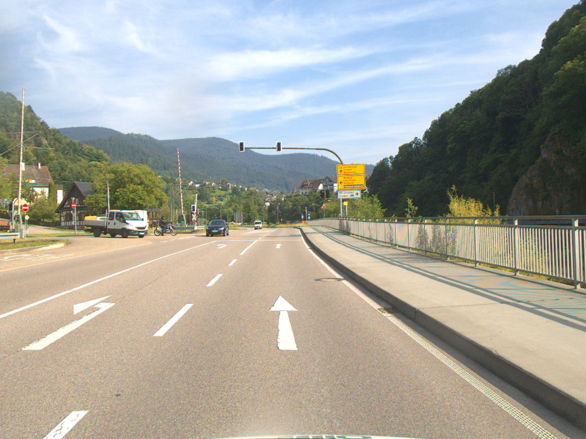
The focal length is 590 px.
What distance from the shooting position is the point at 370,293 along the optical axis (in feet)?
41.2

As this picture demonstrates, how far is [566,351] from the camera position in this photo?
6.04 m

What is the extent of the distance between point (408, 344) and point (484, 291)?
3.80 meters

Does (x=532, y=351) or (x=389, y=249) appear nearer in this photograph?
(x=532, y=351)

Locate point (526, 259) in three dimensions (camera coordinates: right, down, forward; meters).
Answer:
(4.77, 0.78, 12.07)

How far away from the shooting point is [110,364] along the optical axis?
20.7 feet

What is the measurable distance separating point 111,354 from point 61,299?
210 inches

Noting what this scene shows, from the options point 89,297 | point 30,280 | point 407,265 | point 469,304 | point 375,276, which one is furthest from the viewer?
point 407,265

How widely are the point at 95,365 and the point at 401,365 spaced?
3.26 metres

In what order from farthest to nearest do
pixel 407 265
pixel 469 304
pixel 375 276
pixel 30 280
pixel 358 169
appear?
1. pixel 358 169
2. pixel 407 265
3. pixel 30 280
4. pixel 375 276
5. pixel 469 304

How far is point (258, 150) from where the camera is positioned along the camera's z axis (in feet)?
155

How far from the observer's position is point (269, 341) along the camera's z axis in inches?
298

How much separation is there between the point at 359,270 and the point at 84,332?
9113mm

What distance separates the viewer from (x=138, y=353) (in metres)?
6.89

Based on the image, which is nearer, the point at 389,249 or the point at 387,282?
the point at 387,282

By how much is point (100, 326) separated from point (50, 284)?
258 inches

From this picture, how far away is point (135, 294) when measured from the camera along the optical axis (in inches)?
487

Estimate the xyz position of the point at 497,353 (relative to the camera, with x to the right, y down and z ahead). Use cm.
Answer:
(212, 132, 612)

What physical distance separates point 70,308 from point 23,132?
140ft

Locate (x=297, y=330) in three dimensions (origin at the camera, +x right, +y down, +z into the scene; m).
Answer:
(0.06, 1.48, 8.29)

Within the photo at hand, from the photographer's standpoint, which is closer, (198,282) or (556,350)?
(556,350)

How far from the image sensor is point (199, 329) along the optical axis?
8.40m

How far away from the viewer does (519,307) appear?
8681 millimetres
